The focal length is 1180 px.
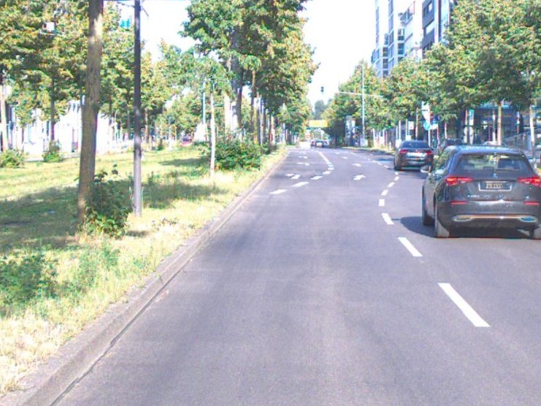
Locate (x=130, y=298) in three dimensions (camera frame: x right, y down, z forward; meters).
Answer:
(-1.20, 0.78, 10.30)

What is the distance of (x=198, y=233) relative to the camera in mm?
17232

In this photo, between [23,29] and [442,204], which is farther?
[23,29]

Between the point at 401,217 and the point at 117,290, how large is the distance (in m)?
13.2

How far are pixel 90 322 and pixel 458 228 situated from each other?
10269 mm

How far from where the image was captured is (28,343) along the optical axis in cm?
794

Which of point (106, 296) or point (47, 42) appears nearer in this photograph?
point (106, 296)

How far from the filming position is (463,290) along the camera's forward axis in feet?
40.5

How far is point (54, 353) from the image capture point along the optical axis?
764cm

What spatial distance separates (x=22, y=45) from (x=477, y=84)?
69.1 ft

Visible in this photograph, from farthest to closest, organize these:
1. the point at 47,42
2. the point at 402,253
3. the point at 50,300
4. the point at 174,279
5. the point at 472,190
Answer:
the point at 47,42 → the point at 472,190 → the point at 402,253 → the point at 174,279 → the point at 50,300

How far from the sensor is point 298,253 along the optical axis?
15904mm

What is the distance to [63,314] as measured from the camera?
9.13m

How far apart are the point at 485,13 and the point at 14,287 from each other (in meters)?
47.0

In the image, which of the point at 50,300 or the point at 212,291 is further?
the point at 212,291

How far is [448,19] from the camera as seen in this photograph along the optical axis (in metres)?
64.9

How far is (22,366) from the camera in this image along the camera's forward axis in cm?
717

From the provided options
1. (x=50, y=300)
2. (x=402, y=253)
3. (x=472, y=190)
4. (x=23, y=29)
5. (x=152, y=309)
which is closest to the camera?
(x=50, y=300)

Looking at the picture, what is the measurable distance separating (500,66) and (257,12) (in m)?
9.34

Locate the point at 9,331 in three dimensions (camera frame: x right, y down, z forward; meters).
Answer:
(-1.78, 0.83, 8.22)

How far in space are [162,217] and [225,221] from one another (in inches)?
72.6

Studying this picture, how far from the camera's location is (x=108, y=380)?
25.2ft

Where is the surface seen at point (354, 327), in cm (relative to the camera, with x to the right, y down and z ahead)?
(71, 100, 999)
